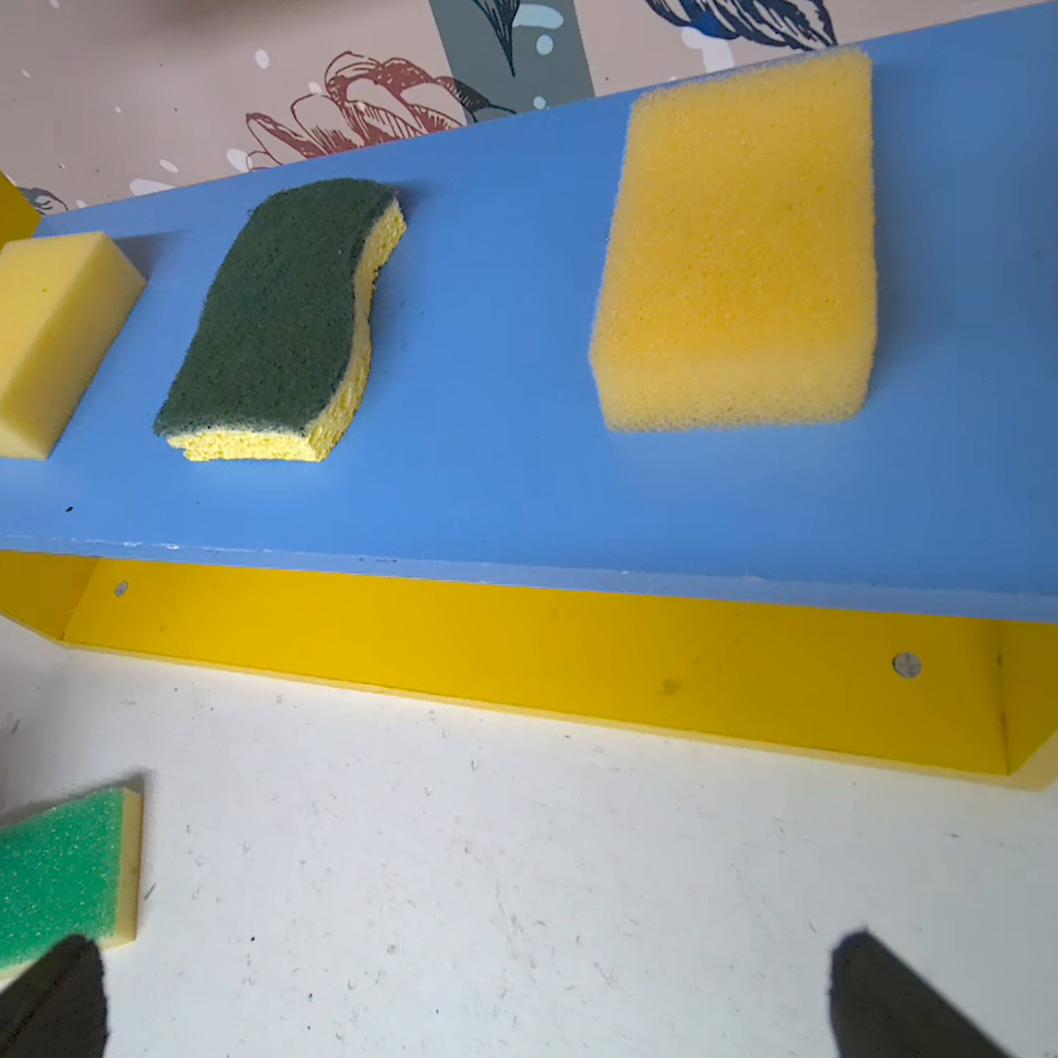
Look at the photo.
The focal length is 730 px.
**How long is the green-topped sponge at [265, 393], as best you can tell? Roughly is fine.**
about 11 cm

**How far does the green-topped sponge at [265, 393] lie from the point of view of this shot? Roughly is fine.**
about 24 cm

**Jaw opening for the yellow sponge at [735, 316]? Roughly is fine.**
about 7 cm

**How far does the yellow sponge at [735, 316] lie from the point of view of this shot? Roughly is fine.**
about 19 cm

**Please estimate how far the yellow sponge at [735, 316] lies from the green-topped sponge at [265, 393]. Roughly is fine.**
about 15 cm

